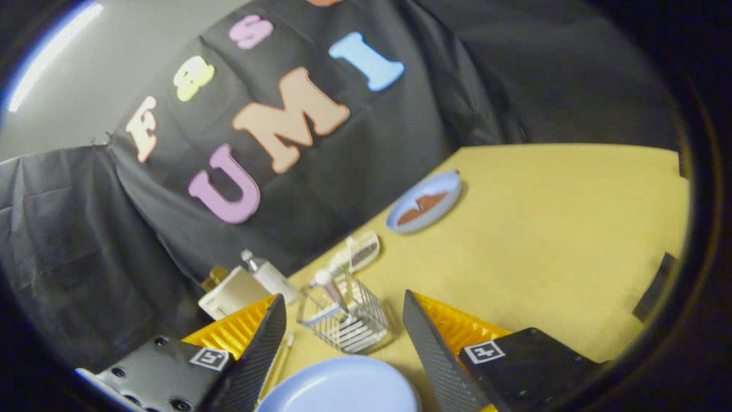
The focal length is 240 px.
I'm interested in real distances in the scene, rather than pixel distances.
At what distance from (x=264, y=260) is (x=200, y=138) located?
0.739m

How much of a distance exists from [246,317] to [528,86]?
3.144ft

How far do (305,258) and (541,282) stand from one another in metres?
0.920

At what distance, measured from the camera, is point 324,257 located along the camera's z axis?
73.8 centimetres

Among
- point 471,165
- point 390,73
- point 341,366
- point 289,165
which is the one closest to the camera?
point 341,366

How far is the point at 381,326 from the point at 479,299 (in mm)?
117

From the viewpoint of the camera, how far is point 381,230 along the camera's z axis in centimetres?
60.2

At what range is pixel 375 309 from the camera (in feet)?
0.863

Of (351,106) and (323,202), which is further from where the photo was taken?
(323,202)

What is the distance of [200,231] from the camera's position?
0.917 metres

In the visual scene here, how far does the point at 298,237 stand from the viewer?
944 mm

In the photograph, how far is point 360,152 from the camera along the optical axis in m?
0.852

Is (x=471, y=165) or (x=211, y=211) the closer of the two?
(x=471, y=165)

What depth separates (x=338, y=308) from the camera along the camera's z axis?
22.1 centimetres

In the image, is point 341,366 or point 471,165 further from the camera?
point 471,165

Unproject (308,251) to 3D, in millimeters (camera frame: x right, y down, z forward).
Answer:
(-238, 222, 966)

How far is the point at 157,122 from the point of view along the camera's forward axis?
786 mm

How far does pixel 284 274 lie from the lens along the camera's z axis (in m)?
0.987

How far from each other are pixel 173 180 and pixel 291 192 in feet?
2.057

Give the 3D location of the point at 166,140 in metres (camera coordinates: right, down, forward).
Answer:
(-0.955, -0.368, 0.813)

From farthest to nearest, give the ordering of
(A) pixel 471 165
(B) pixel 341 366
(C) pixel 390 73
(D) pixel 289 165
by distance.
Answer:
(D) pixel 289 165 → (C) pixel 390 73 → (A) pixel 471 165 → (B) pixel 341 366

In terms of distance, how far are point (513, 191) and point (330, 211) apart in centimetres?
68.1

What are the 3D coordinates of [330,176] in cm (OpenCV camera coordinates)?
(-13.1, -12.8, 88.0)
